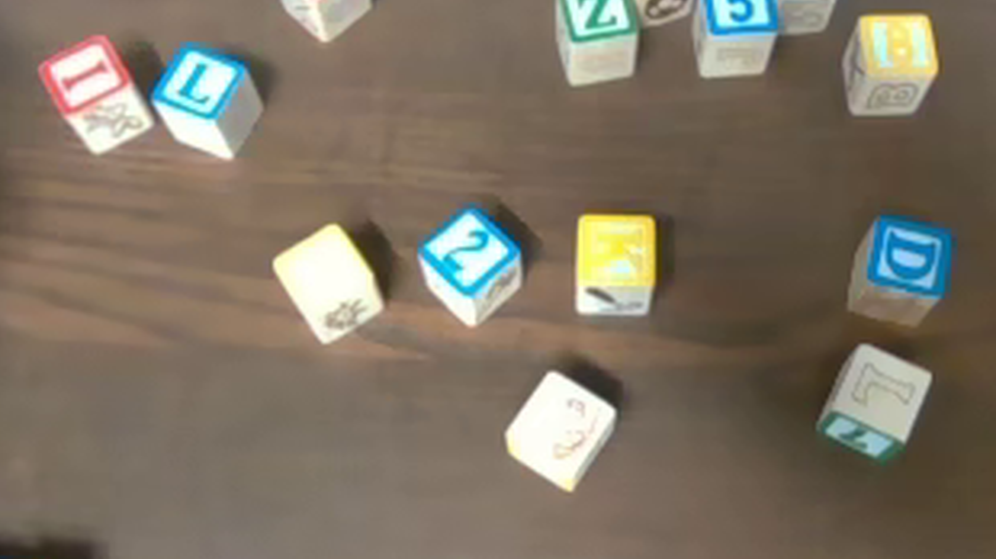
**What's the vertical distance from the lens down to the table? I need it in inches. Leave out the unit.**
15.8

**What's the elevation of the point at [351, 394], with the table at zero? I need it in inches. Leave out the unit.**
0.0

